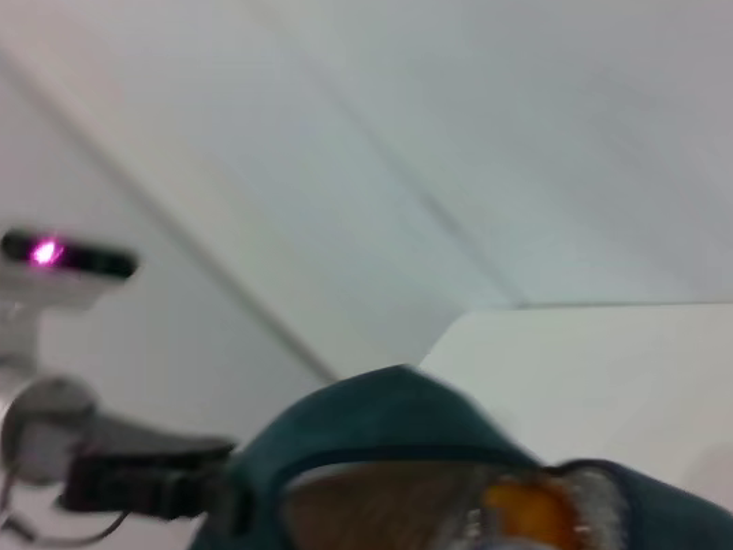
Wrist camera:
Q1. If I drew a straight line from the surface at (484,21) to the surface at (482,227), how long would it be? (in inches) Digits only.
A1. 9.6

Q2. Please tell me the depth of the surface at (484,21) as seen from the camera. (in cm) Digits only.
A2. 49.0

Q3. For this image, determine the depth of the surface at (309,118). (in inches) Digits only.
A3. 28.8

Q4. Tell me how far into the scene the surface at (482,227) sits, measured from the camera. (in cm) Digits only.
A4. 70.6

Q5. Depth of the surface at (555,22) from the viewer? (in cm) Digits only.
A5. 45.6

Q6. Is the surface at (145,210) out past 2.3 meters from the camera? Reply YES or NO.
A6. NO

